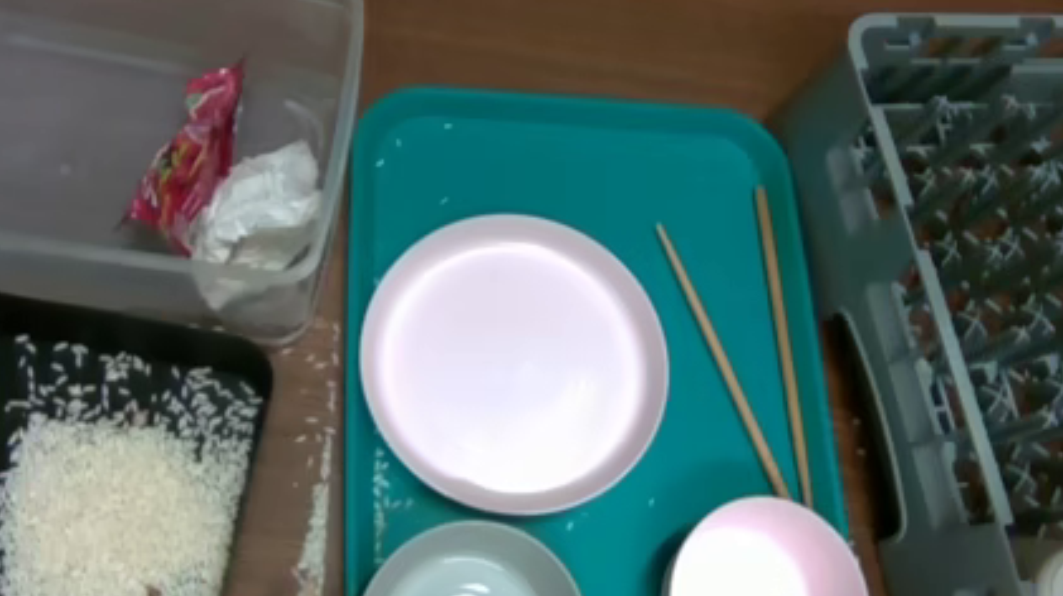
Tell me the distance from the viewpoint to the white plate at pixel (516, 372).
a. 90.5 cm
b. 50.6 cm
b
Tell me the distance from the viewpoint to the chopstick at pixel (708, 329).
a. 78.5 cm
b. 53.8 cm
b
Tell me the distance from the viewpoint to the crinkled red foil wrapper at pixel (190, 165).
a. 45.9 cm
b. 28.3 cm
a
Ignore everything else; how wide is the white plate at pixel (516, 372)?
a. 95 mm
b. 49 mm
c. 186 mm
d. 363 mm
c
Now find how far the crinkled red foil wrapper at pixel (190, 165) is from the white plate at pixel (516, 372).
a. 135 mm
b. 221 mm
b
